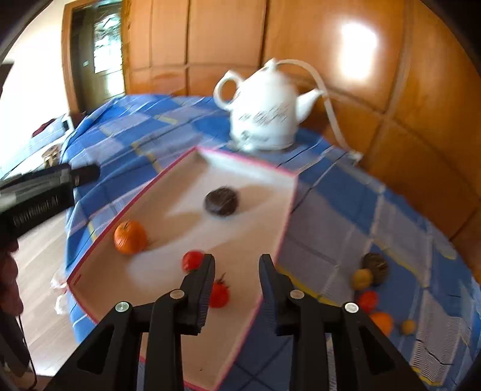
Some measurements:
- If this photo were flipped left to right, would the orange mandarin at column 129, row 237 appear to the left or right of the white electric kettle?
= right
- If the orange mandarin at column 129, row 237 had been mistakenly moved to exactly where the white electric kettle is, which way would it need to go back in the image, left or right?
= left
